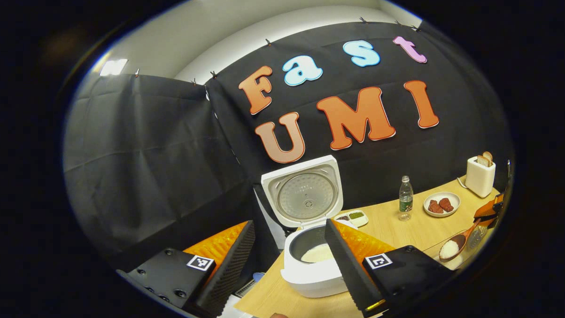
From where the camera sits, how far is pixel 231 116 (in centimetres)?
104.6

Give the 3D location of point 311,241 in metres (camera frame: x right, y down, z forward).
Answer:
(0.104, 0.337, 0.461)

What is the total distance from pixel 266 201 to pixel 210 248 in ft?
3.414

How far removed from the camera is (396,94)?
0.540 metres

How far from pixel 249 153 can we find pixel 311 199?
708 mm

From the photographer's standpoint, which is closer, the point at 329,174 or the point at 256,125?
the point at 329,174

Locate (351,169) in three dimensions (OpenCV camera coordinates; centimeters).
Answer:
(36.9, 6.3, 74.8)

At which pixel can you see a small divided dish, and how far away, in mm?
(352, 218), 630 mm

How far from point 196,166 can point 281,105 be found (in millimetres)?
639

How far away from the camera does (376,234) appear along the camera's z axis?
444mm

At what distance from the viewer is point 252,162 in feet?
3.459

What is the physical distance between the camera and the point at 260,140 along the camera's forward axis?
1001 millimetres

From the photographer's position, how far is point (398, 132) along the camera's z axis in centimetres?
58.6

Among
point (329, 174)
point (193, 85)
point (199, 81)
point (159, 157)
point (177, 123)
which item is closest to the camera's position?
point (329, 174)

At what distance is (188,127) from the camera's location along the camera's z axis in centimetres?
79.8

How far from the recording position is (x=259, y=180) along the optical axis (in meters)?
1.065

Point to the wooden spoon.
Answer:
(452, 247)

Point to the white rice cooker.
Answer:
[309,266]

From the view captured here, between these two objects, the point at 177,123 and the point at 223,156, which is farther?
the point at 223,156

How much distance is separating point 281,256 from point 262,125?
2.771 ft
